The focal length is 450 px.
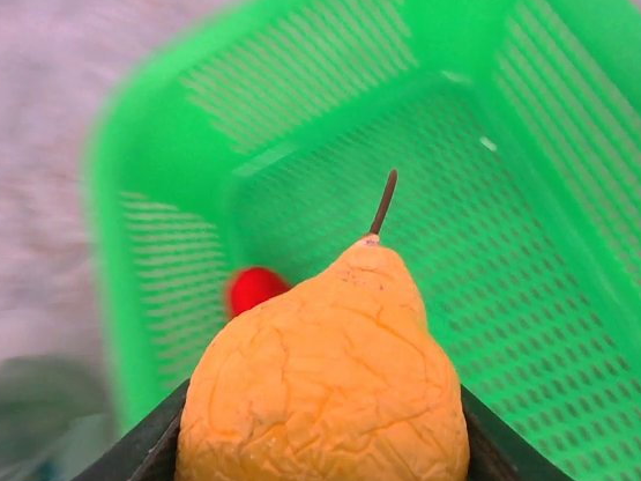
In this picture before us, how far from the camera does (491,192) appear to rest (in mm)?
271

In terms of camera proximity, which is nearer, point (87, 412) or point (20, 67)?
point (87, 412)

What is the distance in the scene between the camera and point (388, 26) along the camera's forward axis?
0.270 meters

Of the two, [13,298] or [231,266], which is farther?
[13,298]

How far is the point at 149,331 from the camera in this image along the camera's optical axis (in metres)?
0.217

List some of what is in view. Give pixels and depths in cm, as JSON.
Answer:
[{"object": "basket", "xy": [584, 226], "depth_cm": 24.1}, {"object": "pear", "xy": [323, 409], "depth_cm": 6.2}]

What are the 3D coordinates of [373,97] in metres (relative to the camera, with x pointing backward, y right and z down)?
(-0.306, 0.036, -0.097)

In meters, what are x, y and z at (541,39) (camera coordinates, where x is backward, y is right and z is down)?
(-0.217, 0.106, -0.096)

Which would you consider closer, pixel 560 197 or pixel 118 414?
pixel 560 197

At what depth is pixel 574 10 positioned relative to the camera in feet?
0.624

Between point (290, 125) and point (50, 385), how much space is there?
0.829 feet

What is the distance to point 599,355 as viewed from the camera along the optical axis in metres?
0.231

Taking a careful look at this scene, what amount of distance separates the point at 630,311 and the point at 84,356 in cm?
35.0

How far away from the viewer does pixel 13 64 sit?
1.522 ft

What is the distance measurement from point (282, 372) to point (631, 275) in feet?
0.731

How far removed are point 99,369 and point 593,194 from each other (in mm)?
332

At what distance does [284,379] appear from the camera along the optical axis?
0.065m

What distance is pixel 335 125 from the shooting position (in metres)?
0.312
